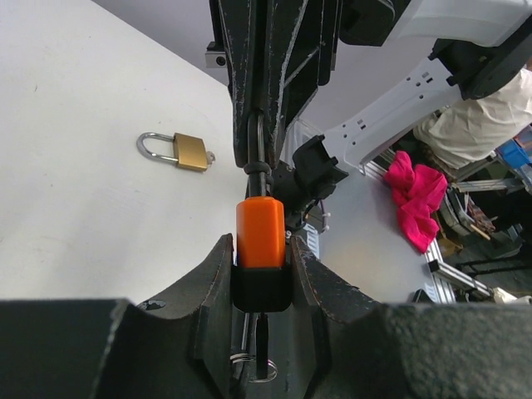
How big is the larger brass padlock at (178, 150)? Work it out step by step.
Physical size: about 13.0 cm
Edges: (137, 141), (214, 158)
Size in pixels = sqrt((214 - 137)^2 + (158 - 141)^2) = 79 px
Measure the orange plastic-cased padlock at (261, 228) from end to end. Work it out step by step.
Physical size: about 2.7 cm
Edges: (261, 196), (261, 268)
Size in pixels = 268 - 196 = 72 px
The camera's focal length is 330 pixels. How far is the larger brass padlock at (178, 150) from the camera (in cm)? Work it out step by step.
Depth = focal length * physical size / size in pixels = 330 * 13.0 / 79 = 54.3 cm
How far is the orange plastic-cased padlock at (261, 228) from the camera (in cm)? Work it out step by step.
Depth = focal length * physical size / size in pixels = 330 * 2.7 / 72 = 12.4 cm
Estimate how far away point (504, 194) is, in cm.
290.5
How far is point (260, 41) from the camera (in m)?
0.144
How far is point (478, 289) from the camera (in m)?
0.881
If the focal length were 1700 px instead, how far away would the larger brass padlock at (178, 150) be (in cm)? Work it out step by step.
Depth = focal length * physical size / size in pixels = 1700 * 13.0 / 79 = 279.7 cm
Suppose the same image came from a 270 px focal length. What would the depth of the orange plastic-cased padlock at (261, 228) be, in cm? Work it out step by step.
Depth = focal length * physical size / size in pixels = 270 * 2.7 / 72 = 10.1 cm
